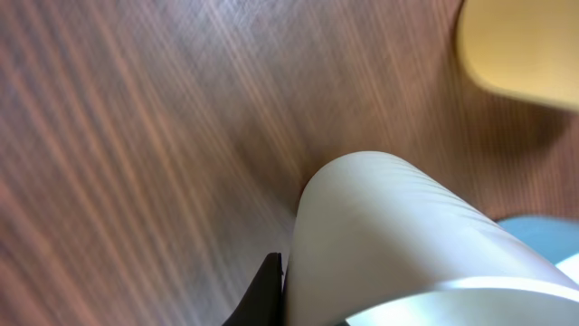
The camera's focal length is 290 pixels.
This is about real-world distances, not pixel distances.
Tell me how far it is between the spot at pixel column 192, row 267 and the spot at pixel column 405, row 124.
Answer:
12.1 cm
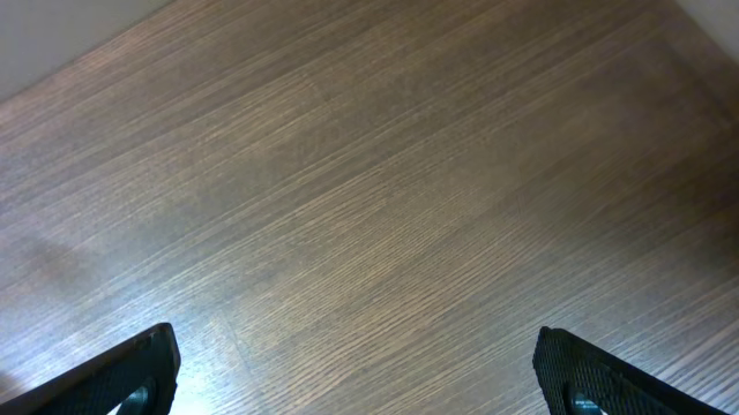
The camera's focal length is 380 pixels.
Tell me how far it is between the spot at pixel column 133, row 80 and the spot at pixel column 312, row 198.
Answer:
21.0 cm
